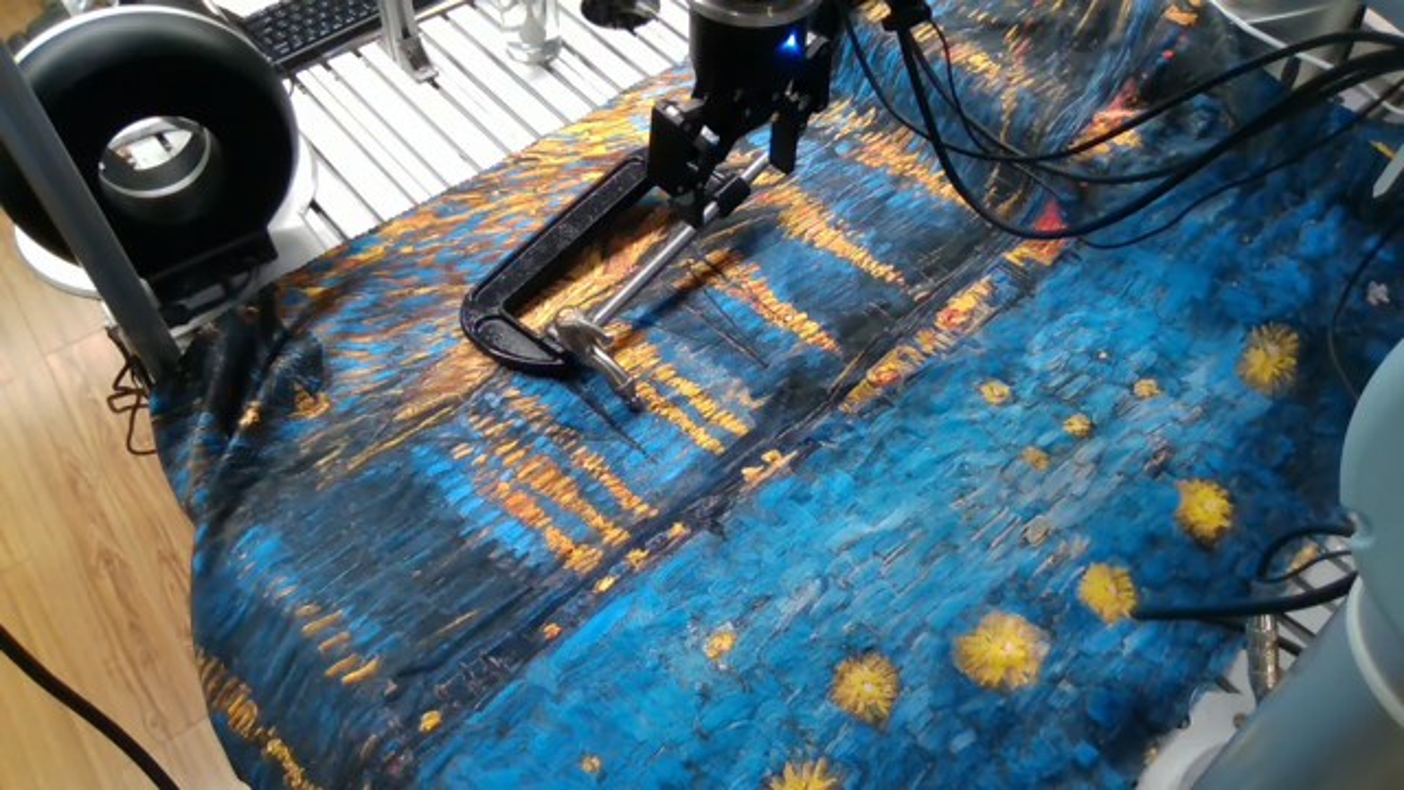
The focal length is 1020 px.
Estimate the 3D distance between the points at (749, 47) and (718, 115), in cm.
5.7
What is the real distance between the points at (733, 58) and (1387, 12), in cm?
35.1
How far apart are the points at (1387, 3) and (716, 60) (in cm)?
36.4
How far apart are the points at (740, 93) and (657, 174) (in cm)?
7.6
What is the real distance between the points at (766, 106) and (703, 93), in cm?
5.4
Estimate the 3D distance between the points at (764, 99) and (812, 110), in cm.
6.3
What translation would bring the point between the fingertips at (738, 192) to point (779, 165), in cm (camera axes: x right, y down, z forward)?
3.2, -2.3, 1.6
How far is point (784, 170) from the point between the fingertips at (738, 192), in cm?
4.3
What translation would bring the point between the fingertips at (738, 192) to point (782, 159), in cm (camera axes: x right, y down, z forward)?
3.3, -2.7, 1.0
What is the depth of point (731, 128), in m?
0.669
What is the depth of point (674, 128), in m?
0.643
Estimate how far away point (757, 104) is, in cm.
68.2
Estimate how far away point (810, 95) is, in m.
0.736
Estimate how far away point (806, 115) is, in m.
0.735
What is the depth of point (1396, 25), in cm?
36.6
